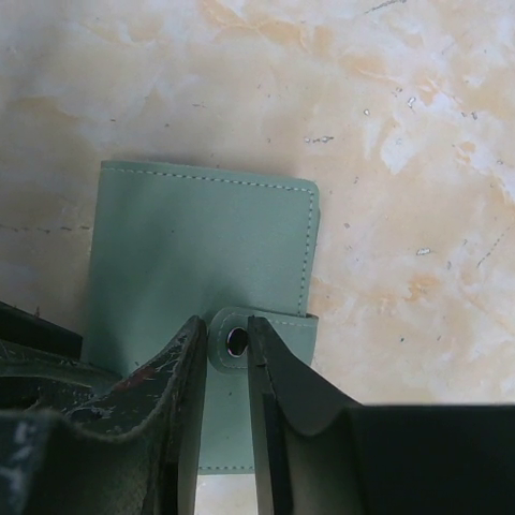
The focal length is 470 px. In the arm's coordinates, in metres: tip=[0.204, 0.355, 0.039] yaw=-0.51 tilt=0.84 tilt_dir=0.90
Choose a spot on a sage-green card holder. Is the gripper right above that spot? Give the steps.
Sage-green card holder: at (204, 238)
Where the gripper would land: (227, 323)
Offset right in the image: about -0.007 m
Offset up in the image: about 0.027 m
Image right, in the arm's axes = (cos(yaw), sin(yaw)) = (cos(-0.51), sin(-0.51)) = (0.873, -0.488)
Image up, in the arm's axes = (-sin(yaw), cos(yaw)) = (0.488, 0.873)
Move = offset right * image right + offset up * image up = -0.007 * (0.873, -0.488) + 0.027 * (0.488, 0.873) = (0.007, 0.027) m
Target = tip + move = (0.204, 0.355) + (0.007, 0.027) = (0.211, 0.382) m
Distance to move = sqrt(0.007^2 + 0.027^2) = 0.028 m
Lined up (within 0.02 m)? 0.028 >= 0.02, so no
